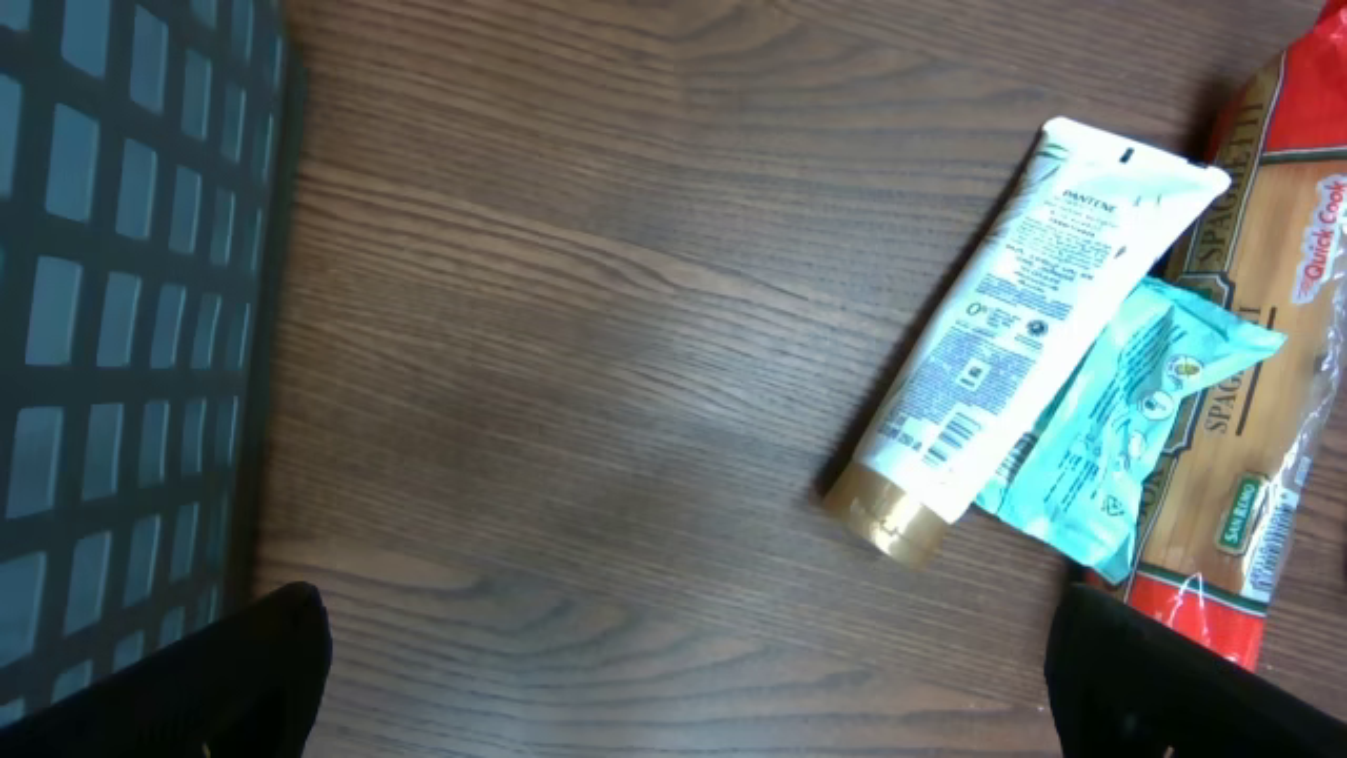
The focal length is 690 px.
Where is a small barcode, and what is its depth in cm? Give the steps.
Position in the image: (960, 428)
Opposite edges: (933, 465), (970, 417)
Size in pixels = √((970 − 933)² + (465 − 417)²) = 61 px
Actual size ≈ 2.5 cm
Depth = focal length × actual size / size in pixels = 690 × 2.5 / 61 = 28.3 cm
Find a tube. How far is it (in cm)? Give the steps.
Position in the image: (1110, 196)
Opposite edges: (844, 520), (1143, 146)
Size in pixels = √((1143 − 844)² + (520 − 146)²) = 479 px
Actual size ≈ 20.7 cm
Depth = focal length × actual size / size in pixels = 690 × 20.7 / 479 = 29.8 cm
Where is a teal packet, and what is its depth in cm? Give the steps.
Position in the image: (1175, 344)
Opposite edges: (1048, 542), (1208, 302)
Size in pixels = √((1208 − 1048)² + (542 − 302)²) = 288 px
Actual size ≈ 11.7 cm
Depth = focal length × actual size / size in pixels = 690 × 11.7 / 288 = 28.0 cm
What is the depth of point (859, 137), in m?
0.316
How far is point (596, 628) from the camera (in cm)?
31.1
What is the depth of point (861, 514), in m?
0.275
